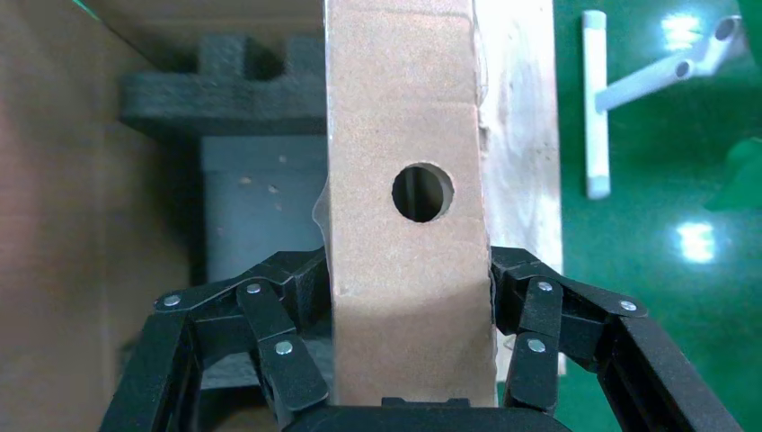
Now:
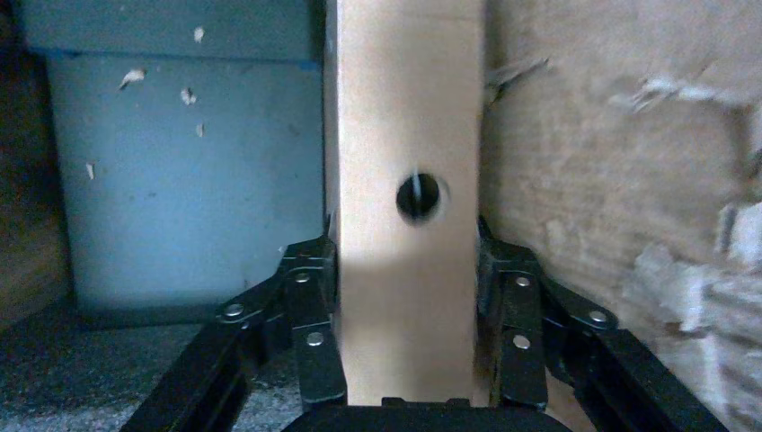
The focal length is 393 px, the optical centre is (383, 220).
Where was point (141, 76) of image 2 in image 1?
[249, 181]
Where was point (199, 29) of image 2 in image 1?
[282, 156]
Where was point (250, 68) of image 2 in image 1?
[307, 174]
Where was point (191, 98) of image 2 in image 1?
[280, 193]
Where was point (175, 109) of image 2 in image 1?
[267, 197]
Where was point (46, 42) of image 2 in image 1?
[207, 166]
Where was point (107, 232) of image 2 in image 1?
[226, 265]
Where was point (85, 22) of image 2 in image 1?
[226, 155]
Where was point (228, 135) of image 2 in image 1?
[294, 210]
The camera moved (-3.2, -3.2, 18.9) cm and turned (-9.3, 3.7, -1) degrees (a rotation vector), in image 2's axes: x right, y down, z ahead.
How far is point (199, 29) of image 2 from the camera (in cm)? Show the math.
Match in image 1: (282, 156)
Lens distortion: small
Without the rotation = (282, 156) rotated by (9.3, -3.7, 1) degrees = (251, 84)
Parallax in y = 84 - 29 = 55 px
Pixels from centre = 84 - 220 = -136 px
Depth = (focal length × move down - pixels from centre × move ahead) / parallax = (393 × (-3.2) - (-136) × 18.9) / 55 = (-1257.6 - (-2570.4)) / 55 = 1312.8 / 55 = 23.9 cm
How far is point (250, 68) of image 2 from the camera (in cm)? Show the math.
Match in image 1: (307, 174)
Lens distortion: small
Without the rotation = (307, 174) rotated by (9.3, -3.7, 1) degrees = (279, 105)
Parallax in y = 105 - 68 = 37 px
Pixels from centre = 105 - 220 = -115 px
Depth = (focal length × move down - pixels from centre × move ahead) / parallax = (393 × (-3.2) - (-115) × 18.9) / 37 = (-1257.6 - (-2173.5)) / 37 = 915.9 / 37 = 24.8 cm
